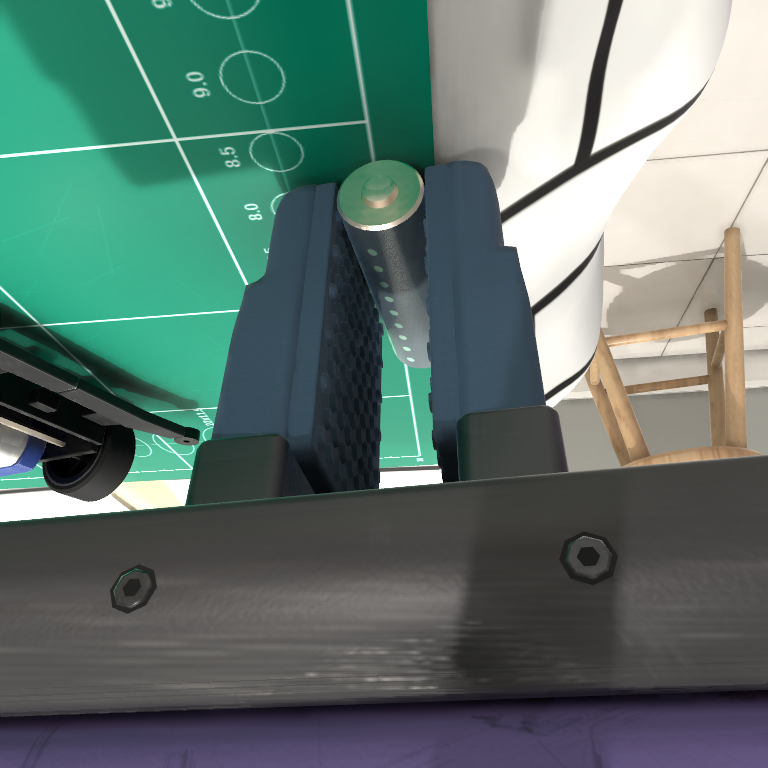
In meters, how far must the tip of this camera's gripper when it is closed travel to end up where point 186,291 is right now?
0.048

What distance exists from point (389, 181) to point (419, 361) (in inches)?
1.86

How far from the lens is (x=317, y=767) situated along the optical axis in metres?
0.055

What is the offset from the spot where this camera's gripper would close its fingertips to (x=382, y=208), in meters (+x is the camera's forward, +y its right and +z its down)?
(-0.019, -0.003, -0.004)

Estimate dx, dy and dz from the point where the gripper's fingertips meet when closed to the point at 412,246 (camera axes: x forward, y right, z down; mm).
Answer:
(-15, 2, 1)

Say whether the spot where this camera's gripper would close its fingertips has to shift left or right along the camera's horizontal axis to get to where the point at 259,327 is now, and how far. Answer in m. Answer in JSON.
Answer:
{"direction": "left", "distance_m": 0.020}

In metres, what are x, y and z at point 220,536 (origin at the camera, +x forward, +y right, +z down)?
(0.070, -0.016, 0.015)

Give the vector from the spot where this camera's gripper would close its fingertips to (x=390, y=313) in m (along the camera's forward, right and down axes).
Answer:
(0.003, -0.002, 0.010)

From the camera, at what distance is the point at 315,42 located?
9.5cm

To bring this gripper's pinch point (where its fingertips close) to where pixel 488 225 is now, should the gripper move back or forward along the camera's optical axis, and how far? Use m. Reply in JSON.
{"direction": "back", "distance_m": 0.028}

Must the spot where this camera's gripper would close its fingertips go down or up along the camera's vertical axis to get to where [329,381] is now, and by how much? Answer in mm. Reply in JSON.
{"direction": "down", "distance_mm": 23}

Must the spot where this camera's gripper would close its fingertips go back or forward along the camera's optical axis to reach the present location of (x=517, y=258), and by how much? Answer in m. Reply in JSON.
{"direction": "back", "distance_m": 0.033}

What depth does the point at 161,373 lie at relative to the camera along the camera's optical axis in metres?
0.181

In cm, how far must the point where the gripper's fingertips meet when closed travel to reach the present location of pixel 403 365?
5.4

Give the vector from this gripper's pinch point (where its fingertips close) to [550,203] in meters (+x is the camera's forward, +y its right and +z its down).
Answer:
(0.031, 0.035, -0.018)

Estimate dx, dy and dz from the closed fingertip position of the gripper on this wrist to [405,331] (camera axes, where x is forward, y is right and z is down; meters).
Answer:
(0.008, 0.001, 0.013)

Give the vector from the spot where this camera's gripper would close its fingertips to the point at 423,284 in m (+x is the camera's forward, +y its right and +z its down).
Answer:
(-0.005, 0.004, 0.005)

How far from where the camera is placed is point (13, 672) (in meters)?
0.066
